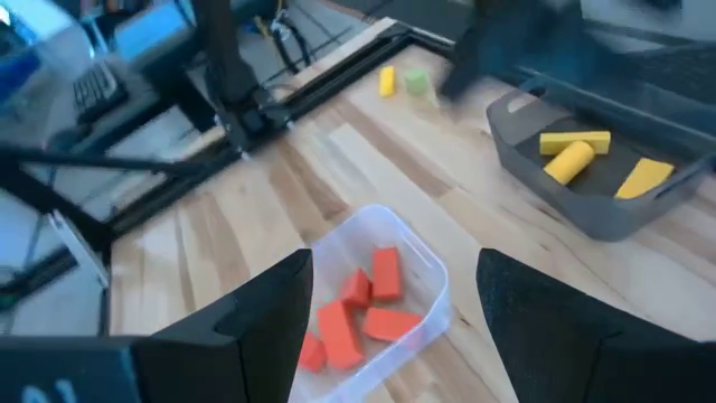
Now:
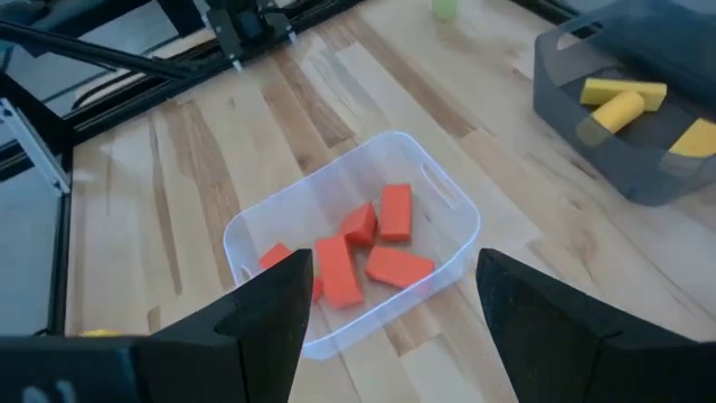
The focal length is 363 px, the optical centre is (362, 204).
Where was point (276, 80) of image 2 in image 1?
[279, 164]
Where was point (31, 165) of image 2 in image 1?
[77, 264]
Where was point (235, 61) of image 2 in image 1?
[243, 152]
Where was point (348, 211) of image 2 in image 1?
[346, 276]
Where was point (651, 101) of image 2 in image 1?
[599, 146]
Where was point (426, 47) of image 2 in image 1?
[404, 120]
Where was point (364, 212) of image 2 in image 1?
[355, 277]
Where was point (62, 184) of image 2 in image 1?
[102, 279]
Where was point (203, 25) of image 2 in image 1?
[215, 123]
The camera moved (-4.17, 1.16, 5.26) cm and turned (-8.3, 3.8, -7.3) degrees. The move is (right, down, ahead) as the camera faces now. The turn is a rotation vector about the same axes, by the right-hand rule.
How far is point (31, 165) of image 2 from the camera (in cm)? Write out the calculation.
Same point in image 1: (77, 264)
Lens distortion: small
Corrected for the turn = (77, 264) rotated by (8.3, -3.8, 7.3) degrees = (36, 173)
Parallax in y = 173 - 165 = 8 px, too small to triangulate
Depth by eye ≈ 59.6 cm
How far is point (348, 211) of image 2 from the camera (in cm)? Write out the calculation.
Same point in image 1: (346, 276)
Lens distortion: small
Corrected for the turn = (346, 276) rotated by (8.3, -3.8, 7.3) degrees = (317, 219)
Parallax in x = 317 - 348 = -31 px
Pixels from centre = 317 - 362 = -45 px
Depth = (focal length · move right - pixels from centre · move ahead) / parallax = (363 · (-4.17) - (-45) · 5.26) / (-31) = (-1513.71 - (-236.7)) / (-31) = -1277.01 / (-31) = 41.2 cm
